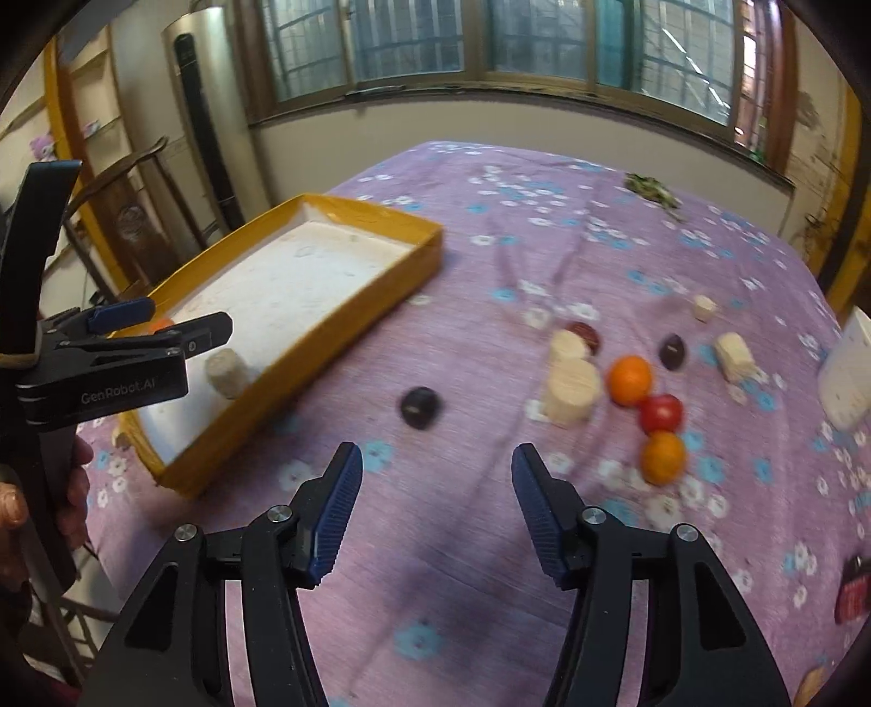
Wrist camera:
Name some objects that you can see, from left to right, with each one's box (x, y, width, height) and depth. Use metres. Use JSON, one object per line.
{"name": "yellow wooden tray", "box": [119, 194, 323, 304], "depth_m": 0.163}
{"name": "wooden cylinder block", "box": [205, 348, 45, 52], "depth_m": 0.207}
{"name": "black ball", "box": [400, 387, 41, 43], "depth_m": 0.196}
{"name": "wooden cylinder block", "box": [542, 359, 61, 68], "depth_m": 0.184}
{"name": "wooden cylinder block", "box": [549, 330, 42, 37], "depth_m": 0.221}
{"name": "orange fruit", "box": [607, 356, 46, 51], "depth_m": 0.185}
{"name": "red tomato", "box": [639, 394, 44, 41], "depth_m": 0.171}
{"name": "orange fruit", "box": [640, 431, 46, 55], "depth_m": 0.150}

